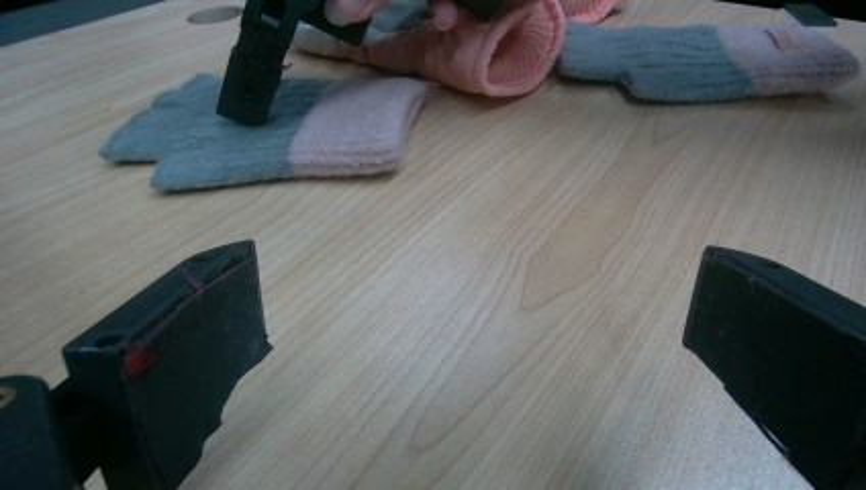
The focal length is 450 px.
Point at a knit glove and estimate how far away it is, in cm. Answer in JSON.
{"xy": [331, 135], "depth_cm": 21.2}
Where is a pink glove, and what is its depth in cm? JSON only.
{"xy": [421, 47], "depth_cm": 25.1}
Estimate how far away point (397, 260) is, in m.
0.170
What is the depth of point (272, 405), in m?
0.130
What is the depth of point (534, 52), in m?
0.259
